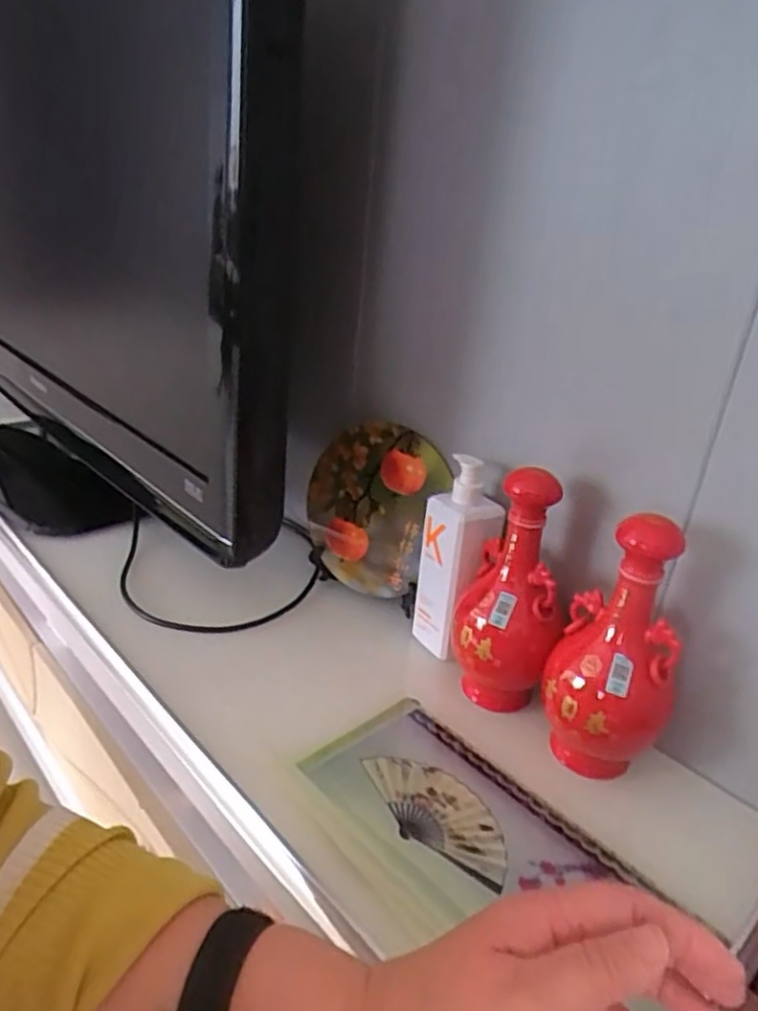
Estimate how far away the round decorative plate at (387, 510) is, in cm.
75.9
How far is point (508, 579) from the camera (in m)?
0.56
